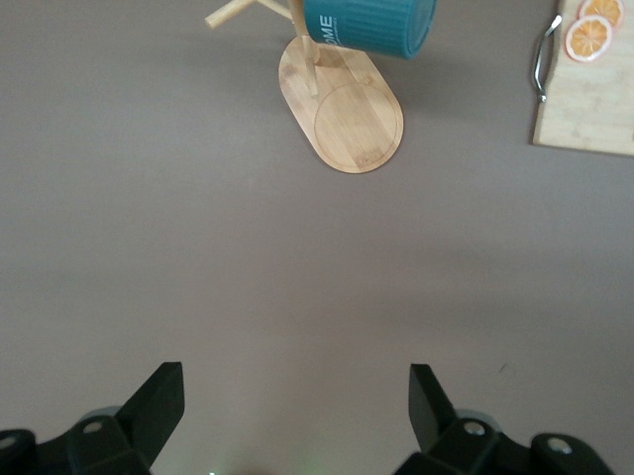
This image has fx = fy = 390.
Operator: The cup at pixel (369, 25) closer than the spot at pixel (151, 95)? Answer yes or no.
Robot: Yes
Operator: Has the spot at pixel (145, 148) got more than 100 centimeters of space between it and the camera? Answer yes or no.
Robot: No
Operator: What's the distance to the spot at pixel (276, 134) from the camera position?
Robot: Approximately 57.5 centimeters.
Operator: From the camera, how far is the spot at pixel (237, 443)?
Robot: I'd estimate 65.0 centimeters.
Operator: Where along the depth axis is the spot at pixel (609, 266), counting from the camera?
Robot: 58.9 centimeters, roughly.
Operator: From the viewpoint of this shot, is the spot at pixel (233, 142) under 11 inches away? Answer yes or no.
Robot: No
